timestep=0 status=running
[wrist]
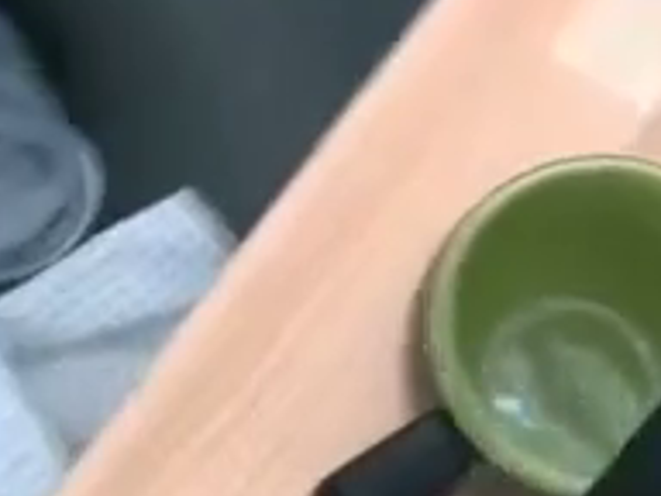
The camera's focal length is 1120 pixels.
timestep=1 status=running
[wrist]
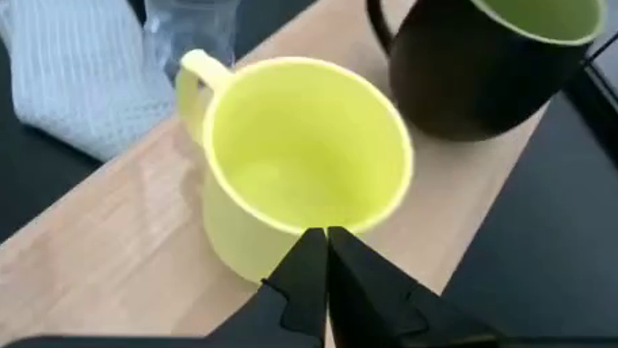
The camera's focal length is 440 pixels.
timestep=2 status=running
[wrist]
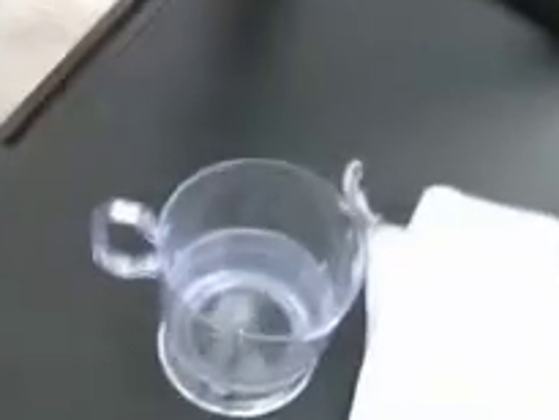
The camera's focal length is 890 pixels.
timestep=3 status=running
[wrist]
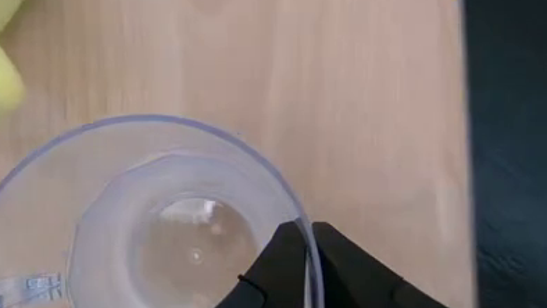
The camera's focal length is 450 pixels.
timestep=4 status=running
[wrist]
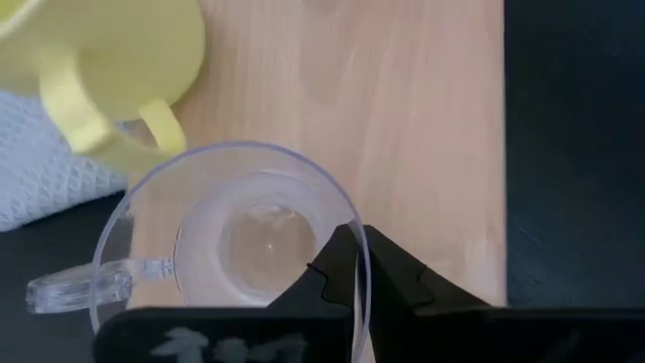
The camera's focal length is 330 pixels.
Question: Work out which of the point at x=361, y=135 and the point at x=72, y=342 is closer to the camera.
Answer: point at x=361, y=135

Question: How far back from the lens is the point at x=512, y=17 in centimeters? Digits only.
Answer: 19.9

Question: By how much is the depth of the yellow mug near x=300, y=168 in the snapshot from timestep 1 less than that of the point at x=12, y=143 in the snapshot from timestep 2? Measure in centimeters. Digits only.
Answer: 17.0

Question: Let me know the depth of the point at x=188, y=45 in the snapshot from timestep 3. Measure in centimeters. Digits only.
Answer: 17.0

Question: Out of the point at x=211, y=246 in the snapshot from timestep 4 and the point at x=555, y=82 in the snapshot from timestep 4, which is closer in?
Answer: point at x=211, y=246 in the snapshot from timestep 4

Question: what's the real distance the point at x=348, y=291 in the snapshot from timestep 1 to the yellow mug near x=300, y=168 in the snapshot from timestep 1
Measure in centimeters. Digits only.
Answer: 17.6

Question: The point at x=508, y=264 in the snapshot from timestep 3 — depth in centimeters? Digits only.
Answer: 21.3

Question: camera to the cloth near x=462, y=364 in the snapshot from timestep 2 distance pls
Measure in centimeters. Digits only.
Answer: 37.6

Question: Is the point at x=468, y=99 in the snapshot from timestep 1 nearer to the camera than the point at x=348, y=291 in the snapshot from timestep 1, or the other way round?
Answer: point at x=348, y=291 in the snapshot from timestep 1

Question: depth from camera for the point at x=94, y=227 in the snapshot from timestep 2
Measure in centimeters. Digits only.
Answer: 40.6

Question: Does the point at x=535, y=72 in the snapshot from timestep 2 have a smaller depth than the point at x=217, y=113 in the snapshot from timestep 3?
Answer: no

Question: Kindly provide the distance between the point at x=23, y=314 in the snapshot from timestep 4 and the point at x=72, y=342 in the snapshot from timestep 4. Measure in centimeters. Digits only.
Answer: 3.4

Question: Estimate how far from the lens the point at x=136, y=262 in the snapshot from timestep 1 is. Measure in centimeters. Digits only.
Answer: 22.7

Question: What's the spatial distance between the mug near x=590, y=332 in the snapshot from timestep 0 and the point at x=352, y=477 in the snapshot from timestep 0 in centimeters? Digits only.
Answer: 7.3

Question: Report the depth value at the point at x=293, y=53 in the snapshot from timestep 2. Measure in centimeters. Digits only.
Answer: 47.6

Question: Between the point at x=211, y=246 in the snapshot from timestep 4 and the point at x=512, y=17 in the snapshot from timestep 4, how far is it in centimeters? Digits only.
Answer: 21.6

